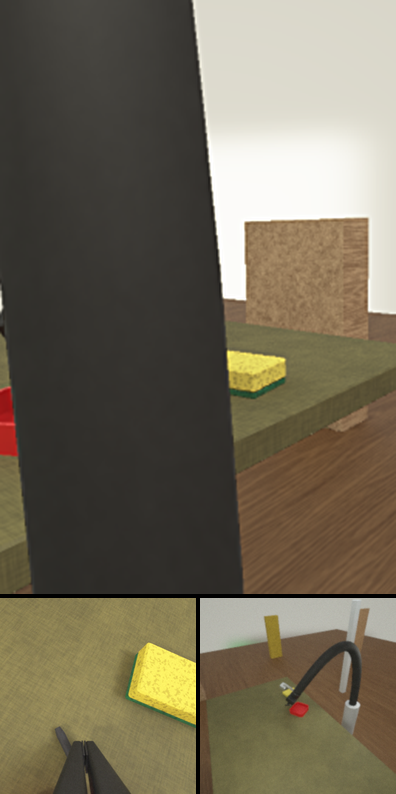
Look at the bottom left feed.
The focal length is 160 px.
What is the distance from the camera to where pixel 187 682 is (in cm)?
18.3

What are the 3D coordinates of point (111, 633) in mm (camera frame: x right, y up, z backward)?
(15, 80, -206)

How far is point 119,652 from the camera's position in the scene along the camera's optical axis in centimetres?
20.1

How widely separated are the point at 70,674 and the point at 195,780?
0.556ft

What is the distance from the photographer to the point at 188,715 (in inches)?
7.00

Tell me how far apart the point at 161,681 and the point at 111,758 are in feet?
0.301

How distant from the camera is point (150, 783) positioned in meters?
0.162

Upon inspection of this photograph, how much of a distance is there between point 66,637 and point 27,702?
9.0 centimetres

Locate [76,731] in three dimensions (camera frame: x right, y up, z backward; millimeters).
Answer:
(-22, -35, -152)

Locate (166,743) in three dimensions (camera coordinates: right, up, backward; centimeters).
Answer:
(7.0, -5.0, -18.2)

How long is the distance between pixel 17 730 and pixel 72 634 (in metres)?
0.125

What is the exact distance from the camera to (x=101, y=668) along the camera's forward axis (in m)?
0.185

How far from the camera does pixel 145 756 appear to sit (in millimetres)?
169

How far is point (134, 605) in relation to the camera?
0.237 m

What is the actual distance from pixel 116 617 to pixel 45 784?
214 mm

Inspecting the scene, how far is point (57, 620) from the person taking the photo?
0.186m

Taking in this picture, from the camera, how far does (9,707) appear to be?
0.136 meters
